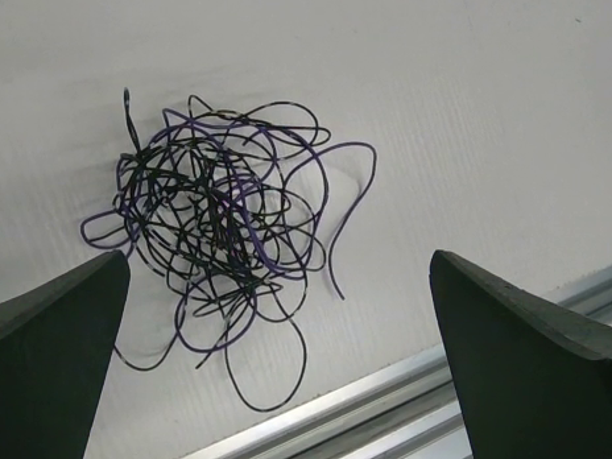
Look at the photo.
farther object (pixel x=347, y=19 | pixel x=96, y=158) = pixel x=347, y=19
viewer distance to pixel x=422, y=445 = 0.338 m
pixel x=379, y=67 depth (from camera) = 0.323 m
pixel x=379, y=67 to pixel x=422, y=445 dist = 0.240 m
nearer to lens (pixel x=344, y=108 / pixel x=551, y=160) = pixel x=344, y=108
